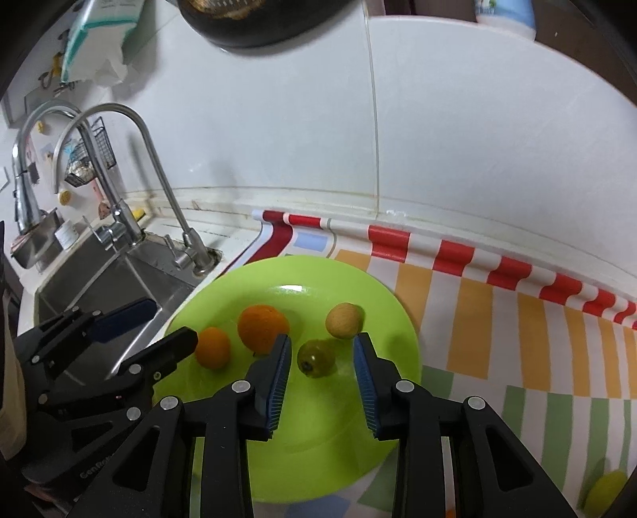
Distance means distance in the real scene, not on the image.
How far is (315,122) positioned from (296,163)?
0.056 metres

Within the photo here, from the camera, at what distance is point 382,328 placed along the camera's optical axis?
0.607ft

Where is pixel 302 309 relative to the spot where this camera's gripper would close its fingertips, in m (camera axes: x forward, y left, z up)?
(0.090, 0.018, 0.005)

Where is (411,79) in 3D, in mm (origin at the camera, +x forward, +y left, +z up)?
(145, -74, 160)

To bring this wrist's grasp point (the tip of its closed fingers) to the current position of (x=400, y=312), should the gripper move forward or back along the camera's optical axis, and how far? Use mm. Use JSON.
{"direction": "forward", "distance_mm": 58}

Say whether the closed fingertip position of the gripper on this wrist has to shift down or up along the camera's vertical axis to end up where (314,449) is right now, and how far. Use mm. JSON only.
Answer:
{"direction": "down", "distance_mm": 76}

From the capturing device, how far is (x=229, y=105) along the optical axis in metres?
0.229

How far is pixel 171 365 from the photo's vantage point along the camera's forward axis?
0.354ft

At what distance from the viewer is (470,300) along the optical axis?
0.677 ft

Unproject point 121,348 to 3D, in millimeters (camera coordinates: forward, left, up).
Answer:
(229, 261, -96)

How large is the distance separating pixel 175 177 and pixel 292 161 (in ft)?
0.868

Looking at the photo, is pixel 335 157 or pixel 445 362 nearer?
pixel 445 362

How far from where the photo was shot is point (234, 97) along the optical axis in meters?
0.218

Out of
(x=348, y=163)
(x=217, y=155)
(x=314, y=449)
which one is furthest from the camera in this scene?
(x=217, y=155)

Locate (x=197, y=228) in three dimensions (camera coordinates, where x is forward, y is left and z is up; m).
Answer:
(0.381, 0.216, 0.080)

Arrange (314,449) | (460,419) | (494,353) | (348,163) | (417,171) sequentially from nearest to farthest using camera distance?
1. (460,419)
2. (314,449)
3. (494,353)
4. (417,171)
5. (348,163)

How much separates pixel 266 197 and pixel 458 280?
0.253 meters

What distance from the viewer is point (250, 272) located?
245 mm

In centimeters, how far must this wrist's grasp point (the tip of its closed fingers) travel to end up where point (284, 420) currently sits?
7.5

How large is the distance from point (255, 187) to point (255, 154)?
50mm

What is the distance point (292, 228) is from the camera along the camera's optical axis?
30.1 cm

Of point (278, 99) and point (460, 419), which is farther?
point (278, 99)

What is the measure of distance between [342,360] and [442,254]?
14.0cm

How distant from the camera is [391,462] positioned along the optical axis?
0.122 metres

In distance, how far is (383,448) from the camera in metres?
0.117

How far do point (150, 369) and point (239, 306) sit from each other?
0.433ft
